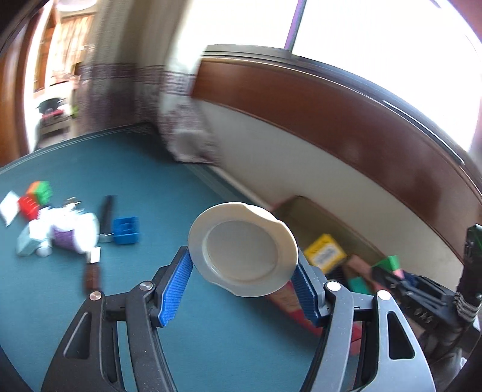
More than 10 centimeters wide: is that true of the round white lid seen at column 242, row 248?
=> Nope
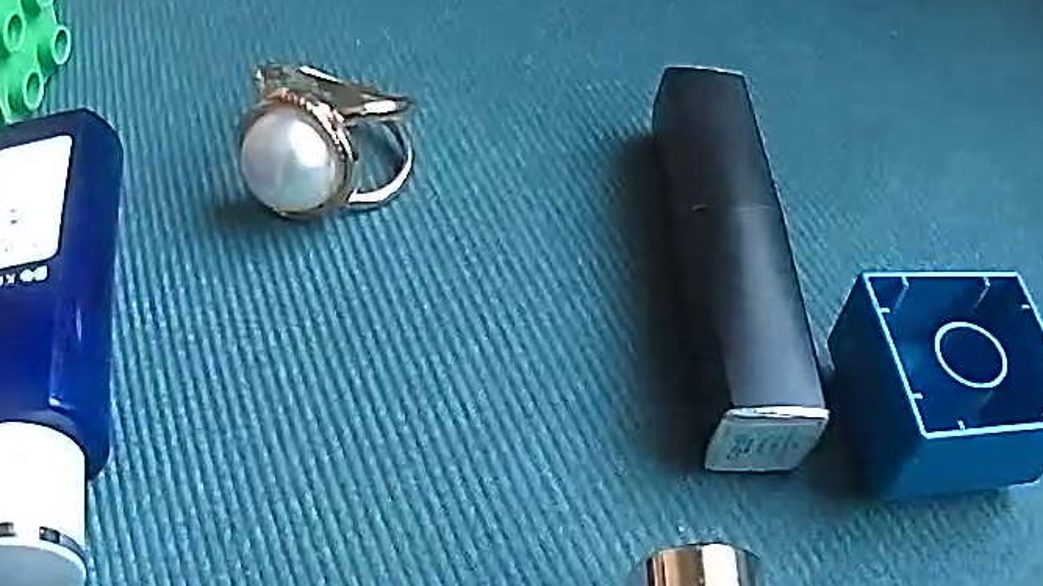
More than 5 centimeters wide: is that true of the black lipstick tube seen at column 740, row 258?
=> Nope
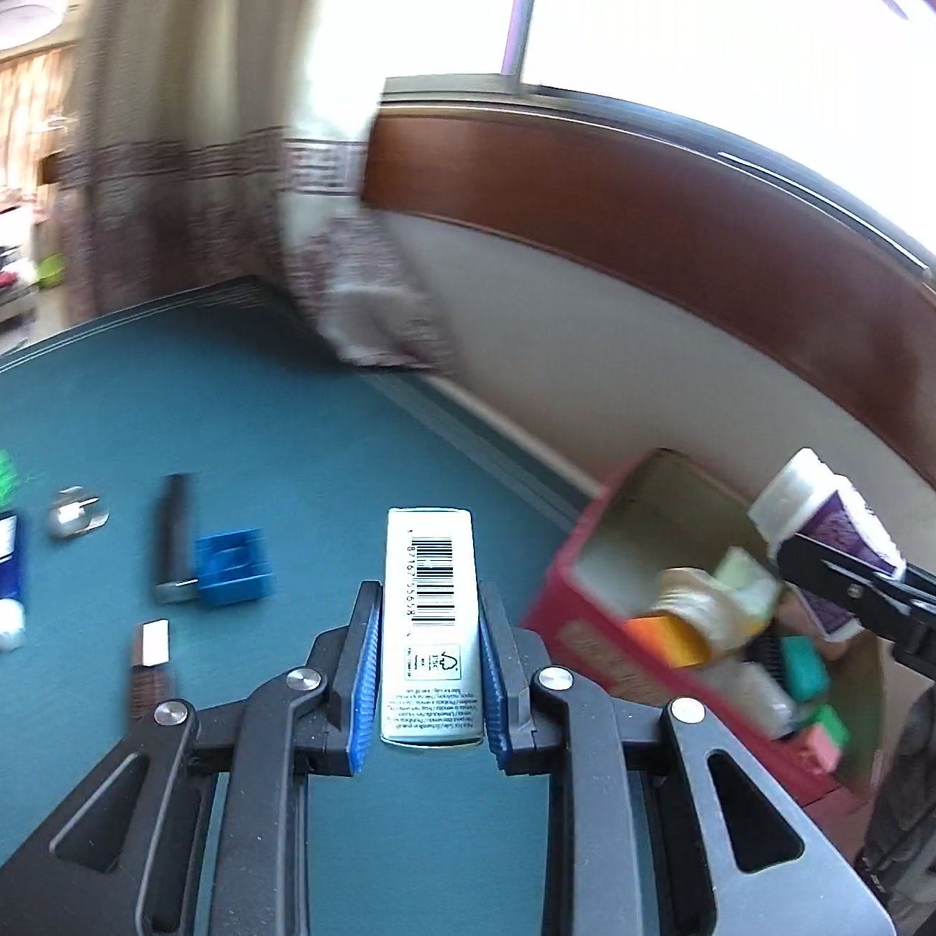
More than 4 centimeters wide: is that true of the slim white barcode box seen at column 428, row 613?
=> Nope
